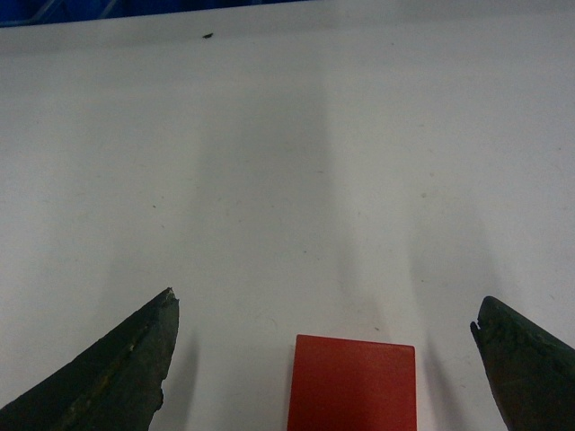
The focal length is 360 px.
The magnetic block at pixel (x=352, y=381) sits 22 mm from the gripper's fingertips.
